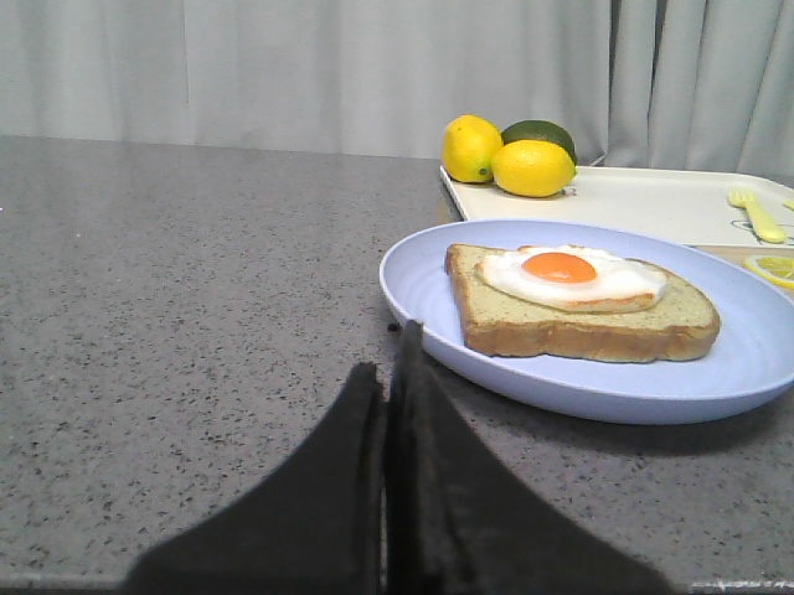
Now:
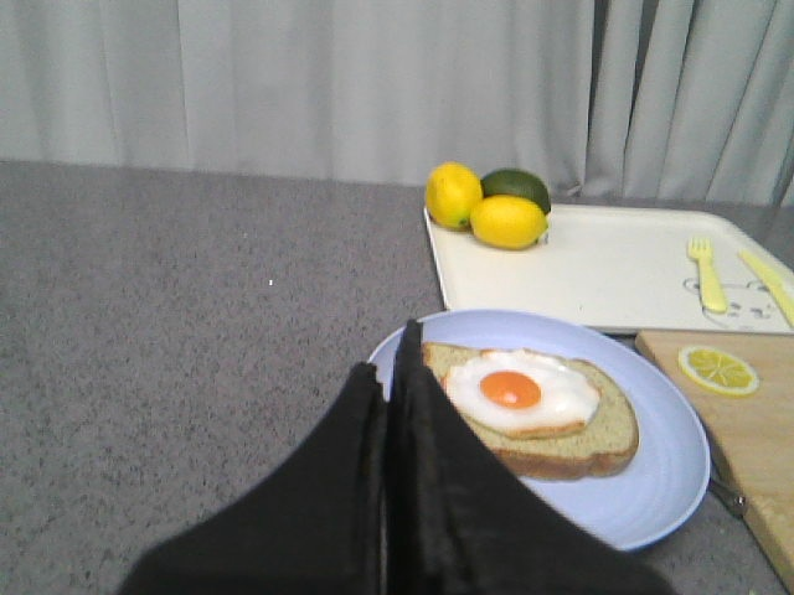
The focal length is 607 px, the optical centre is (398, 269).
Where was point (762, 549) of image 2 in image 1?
out of view
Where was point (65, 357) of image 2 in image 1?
[39, 269]
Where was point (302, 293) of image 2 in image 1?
[310, 227]
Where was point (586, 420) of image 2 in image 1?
[655, 295]
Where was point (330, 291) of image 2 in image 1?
[342, 226]
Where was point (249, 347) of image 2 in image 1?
[252, 264]
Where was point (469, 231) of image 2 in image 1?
[490, 182]
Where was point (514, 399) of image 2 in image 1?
[565, 275]
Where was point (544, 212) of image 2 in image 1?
[571, 158]
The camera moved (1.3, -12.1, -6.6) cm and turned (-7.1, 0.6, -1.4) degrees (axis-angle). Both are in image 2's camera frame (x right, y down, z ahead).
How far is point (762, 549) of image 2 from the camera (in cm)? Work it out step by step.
Same point in image 1: out of view, so can't triangulate
Depth by eye ≈ 35.6 cm
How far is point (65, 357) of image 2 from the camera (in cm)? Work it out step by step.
Same point in image 1: (39, 269)
Lens distortion: small
Without the rotation = (39, 269) rotated by (7.1, -0.6, 1.4) degrees = (28, 184)
Shift in y = 184 - 357 = -173 px
Pixels from centre = 184 - 269 = -85 px
Depth = (focal length × move down - pixels from centre × move ahead) / shift = (607 × (-12.1) - (-85) × (-6.6)) / (-173) = (-7344.7 - 561) / (-173) = -7905.7 / (-173) = 45.7 cm
